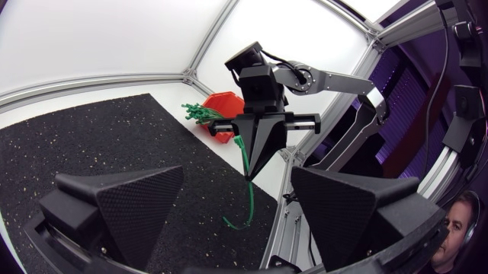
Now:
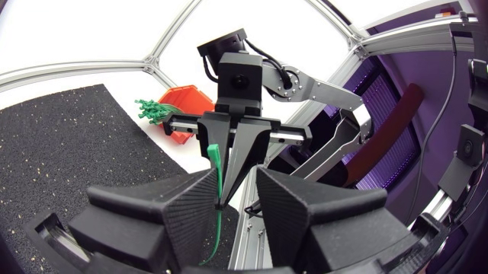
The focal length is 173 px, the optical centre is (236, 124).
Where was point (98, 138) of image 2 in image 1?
[151, 136]
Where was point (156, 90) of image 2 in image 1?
[197, 98]
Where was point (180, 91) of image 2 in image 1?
[220, 97]
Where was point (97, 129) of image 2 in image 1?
[149, 129]
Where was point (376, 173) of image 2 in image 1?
[411, 170]
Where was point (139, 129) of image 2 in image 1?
[186, 130]
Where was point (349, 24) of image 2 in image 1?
[364, 20]
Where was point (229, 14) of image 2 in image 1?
[255, 24]
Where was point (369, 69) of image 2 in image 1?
[396, 63]
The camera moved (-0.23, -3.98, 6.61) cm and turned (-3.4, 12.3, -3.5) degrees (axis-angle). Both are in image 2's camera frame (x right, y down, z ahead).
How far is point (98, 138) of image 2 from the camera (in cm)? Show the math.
Same point in image 1: (151, 136)
Lens distortion: too large to triangulate
Depth ~ 30.0 cm
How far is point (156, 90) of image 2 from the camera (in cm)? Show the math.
Same point in image 1: (197, 98)
Lens distortion: too large to triangulate
Depth ~ 69.3 cm
